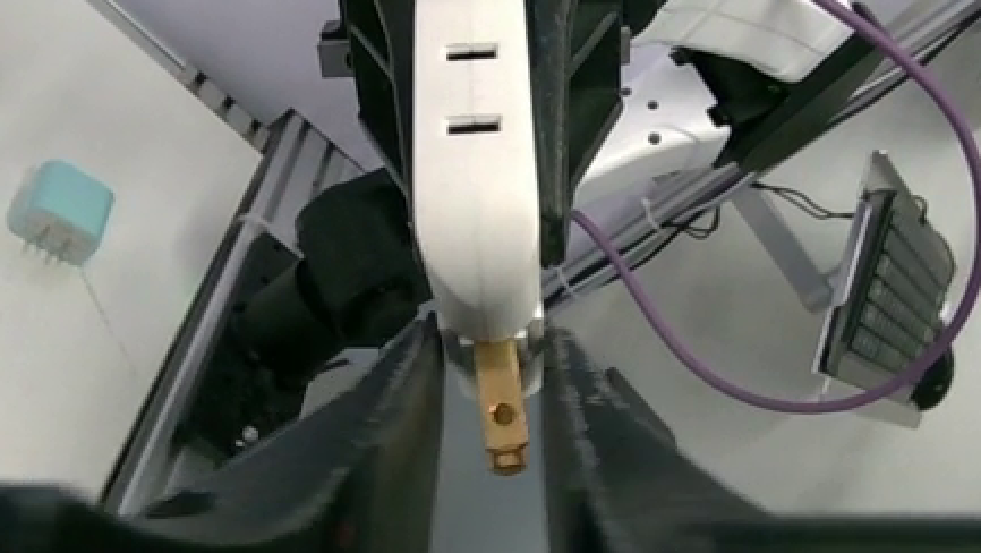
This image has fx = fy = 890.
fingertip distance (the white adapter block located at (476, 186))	1.1 in
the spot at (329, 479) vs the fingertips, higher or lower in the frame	lower
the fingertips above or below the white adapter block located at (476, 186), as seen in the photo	below
